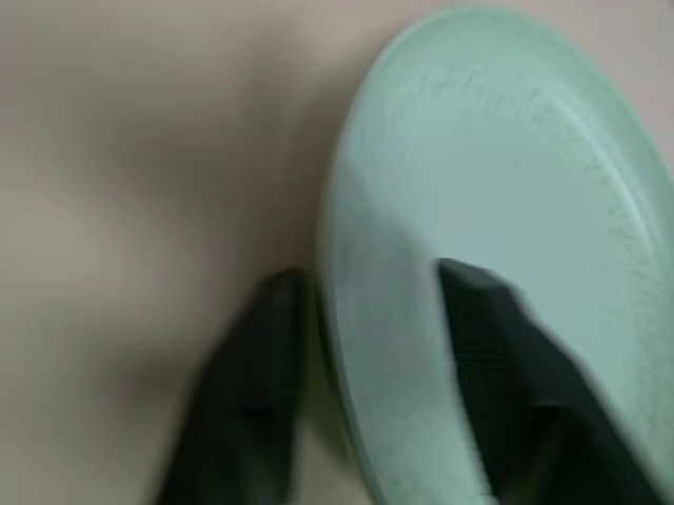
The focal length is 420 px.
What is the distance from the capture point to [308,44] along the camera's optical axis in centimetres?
12.8

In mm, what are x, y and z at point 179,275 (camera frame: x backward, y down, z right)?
(-96, 5, -35)

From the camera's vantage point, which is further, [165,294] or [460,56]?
[460,56]

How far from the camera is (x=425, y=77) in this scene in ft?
0.427

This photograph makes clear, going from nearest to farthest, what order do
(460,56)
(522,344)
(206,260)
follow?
(522,344) < (206,260) < (460,56)

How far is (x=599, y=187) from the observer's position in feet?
0.587

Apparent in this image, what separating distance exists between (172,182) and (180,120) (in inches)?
0.64

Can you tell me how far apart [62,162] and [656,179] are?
228 millimetres

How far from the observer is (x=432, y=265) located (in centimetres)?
11.9

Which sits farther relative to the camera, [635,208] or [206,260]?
[635,208]

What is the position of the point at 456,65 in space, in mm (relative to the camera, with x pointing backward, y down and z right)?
(-137, -62, 41)

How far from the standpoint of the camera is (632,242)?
0.602ft

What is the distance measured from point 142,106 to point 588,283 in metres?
0.173

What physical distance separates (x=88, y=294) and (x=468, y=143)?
12.3 centimetres

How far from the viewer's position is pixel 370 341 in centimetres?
9.6

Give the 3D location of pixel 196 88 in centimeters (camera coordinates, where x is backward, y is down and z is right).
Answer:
(-10.6, -4.2, -3.5)

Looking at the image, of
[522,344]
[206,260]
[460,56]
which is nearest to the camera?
[522,344]

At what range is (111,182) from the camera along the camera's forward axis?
93mm

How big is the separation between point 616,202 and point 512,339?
0.153 meters

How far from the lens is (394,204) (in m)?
0.117

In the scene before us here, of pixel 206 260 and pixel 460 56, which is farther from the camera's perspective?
pixel 460 56

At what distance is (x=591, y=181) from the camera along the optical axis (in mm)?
177

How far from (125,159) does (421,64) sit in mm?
91
